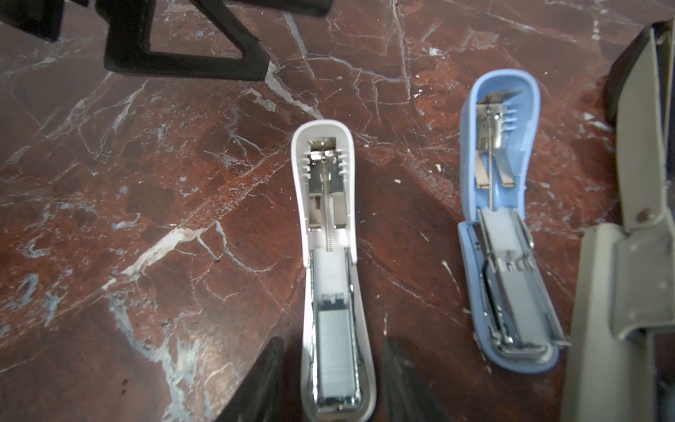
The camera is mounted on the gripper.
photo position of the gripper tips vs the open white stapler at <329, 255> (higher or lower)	Lower.
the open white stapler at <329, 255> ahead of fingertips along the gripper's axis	21 mm.
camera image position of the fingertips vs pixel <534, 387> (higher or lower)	Higher.
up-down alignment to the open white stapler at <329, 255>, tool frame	Up 27 mm.
